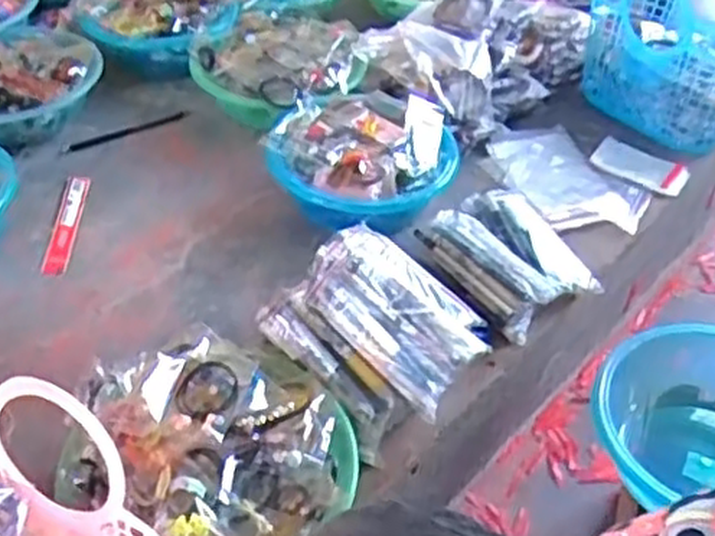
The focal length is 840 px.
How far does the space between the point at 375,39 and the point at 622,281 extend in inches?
19.26

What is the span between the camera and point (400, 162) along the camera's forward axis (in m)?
1.005

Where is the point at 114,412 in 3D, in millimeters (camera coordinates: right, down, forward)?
(-199, 119, 697)

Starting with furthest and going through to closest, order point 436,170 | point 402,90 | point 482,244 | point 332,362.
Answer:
1. point 402,90
2. point 436,170
3. point 482,244
4. point 332,362

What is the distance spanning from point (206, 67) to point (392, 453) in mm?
665

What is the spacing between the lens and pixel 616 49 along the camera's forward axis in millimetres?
1173

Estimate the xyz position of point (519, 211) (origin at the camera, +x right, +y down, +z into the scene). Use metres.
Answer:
(0.193, -0.068, 0.999)

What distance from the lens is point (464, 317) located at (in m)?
0.843

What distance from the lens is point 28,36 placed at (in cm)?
124.3

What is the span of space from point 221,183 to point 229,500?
51.7 centimetres

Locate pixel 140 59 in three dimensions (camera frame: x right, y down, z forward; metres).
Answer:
(-0.316, -0.303, 1.236)

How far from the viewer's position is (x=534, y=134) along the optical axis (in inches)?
46.40

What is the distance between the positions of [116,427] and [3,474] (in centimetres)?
10.5

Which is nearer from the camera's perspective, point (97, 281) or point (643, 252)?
point (97, 281)

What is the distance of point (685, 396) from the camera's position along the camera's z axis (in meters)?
0.849

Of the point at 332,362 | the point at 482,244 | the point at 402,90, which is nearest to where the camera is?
the point at 332,362

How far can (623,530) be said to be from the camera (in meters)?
0.374

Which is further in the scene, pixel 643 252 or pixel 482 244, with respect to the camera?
pixel 643 252

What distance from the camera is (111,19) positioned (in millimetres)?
1262

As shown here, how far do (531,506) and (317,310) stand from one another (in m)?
0.383

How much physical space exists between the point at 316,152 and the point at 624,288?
1.472 feet

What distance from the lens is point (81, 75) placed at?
116.6 centimetres

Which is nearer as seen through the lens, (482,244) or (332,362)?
(332,362)
